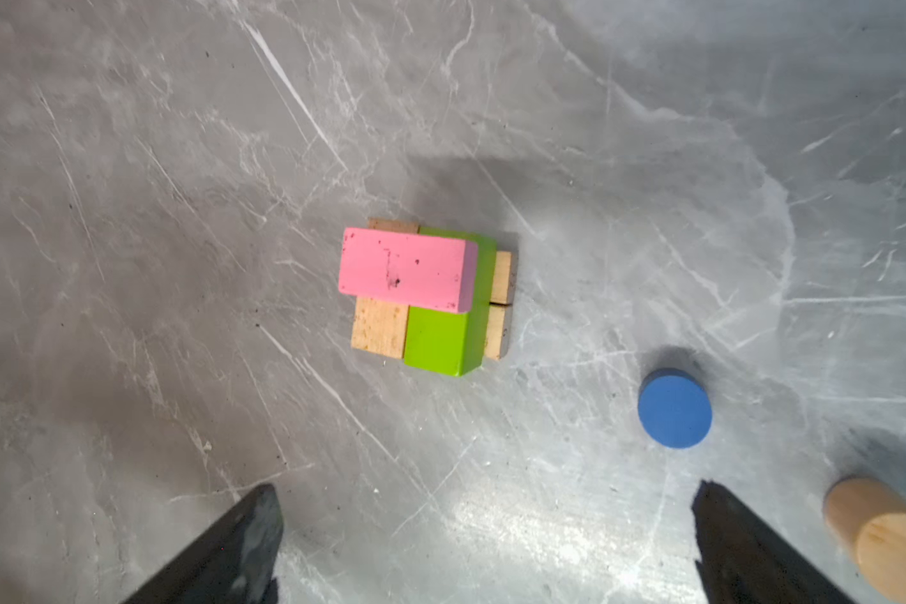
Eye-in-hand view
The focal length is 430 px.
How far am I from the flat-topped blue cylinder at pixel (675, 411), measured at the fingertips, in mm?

125 mm

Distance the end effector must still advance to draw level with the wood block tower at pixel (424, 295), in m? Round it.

0.09 m

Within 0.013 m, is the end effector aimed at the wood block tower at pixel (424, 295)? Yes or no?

no

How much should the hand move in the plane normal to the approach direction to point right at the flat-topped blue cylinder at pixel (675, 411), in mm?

right 84 mm, down 51 mm

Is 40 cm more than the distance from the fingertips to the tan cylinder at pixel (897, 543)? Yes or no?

yes

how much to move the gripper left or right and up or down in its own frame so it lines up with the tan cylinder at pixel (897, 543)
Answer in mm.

right 144 mm, down 62 mm

